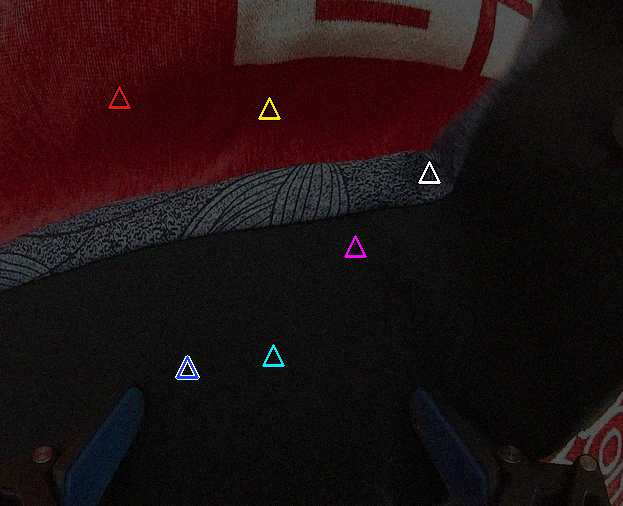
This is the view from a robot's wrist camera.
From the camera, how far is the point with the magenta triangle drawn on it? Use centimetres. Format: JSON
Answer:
{"estimate_cm": 15.6}
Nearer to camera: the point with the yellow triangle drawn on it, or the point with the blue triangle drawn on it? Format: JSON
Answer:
{"estimate": "point with the blue triangle drawn on it"}
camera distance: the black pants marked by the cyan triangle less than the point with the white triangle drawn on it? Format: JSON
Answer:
{"estimate": true}
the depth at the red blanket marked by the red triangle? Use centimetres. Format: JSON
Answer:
{"estimate_cm": 14.3}
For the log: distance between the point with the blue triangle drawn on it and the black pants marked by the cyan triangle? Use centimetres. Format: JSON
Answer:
{"estimate_cm": 3.7}
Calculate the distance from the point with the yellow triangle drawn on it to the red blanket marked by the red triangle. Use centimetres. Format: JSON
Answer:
{"estimate_cm": 9.0}
